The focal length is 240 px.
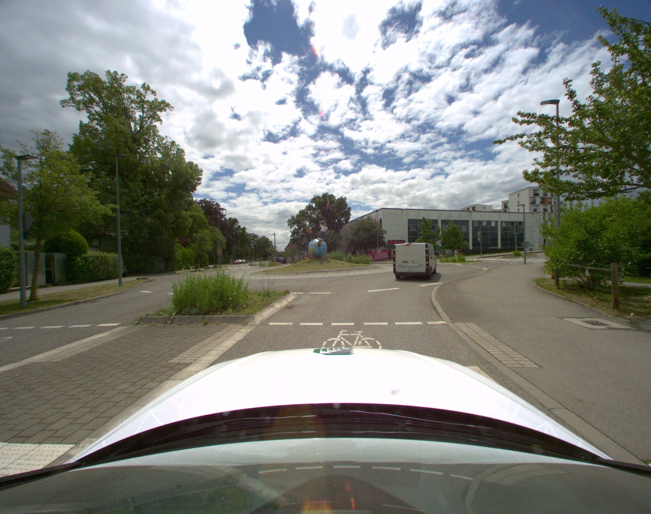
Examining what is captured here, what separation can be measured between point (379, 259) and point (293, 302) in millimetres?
34712

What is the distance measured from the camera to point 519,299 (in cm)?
659

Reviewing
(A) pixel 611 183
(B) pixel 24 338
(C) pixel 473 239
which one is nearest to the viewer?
(B) pixel 24 338

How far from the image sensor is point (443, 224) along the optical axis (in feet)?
170

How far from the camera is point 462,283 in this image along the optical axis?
9969mm

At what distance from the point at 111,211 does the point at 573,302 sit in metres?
17.8

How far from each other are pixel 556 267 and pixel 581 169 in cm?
318

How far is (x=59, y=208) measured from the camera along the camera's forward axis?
10.3m

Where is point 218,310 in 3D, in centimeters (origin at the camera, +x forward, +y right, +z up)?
(633, -289, -141)

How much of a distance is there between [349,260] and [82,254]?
2150 cm

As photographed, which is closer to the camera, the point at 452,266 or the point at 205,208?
the point at 452,266

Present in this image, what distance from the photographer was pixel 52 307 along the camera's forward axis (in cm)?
837

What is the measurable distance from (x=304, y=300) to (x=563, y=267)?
8.00 m

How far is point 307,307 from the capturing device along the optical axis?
7.07 m

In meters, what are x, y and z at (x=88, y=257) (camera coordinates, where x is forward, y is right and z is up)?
(17.76, -17.62, -0.14)

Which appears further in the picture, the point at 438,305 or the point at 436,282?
the point at 436,282

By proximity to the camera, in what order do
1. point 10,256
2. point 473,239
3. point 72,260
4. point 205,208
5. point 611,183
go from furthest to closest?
point 205,208 → point 473,239 → point 72,260 → point 10,256 → point 611,183

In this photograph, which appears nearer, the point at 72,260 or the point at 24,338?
the point at 24,338

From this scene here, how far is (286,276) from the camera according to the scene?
1686 cm

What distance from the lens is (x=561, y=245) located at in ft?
24.9

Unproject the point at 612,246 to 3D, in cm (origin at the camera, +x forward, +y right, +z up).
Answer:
(702, 816, 26)

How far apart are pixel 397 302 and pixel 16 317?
11351 mm

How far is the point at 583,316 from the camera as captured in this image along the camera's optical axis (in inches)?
203
